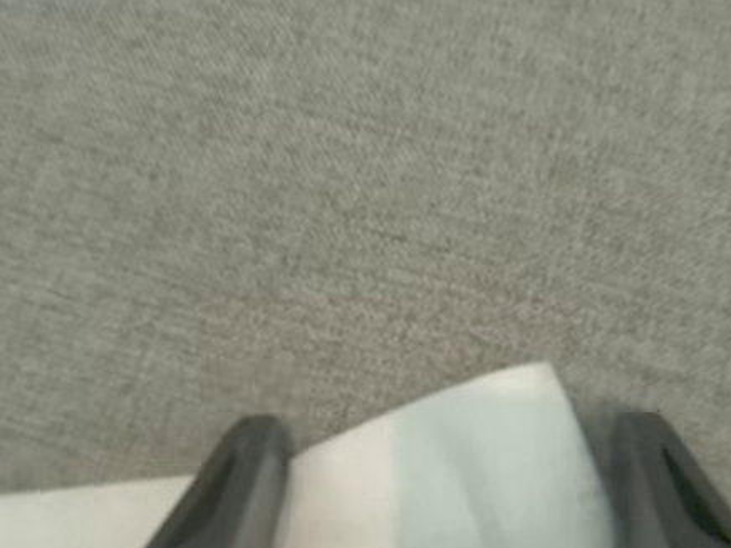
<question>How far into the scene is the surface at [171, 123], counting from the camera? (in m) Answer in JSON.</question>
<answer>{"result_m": 0.11}</answer>
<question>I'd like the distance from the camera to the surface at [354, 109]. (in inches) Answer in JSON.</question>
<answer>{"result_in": 4}</answer>
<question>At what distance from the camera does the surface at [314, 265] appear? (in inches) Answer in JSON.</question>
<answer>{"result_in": 4}</answer>
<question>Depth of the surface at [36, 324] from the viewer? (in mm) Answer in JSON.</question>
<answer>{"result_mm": 104}</answer>
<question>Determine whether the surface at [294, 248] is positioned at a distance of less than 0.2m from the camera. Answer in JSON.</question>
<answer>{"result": true}</answer>
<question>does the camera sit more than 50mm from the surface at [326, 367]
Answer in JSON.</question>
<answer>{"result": true}</answer>
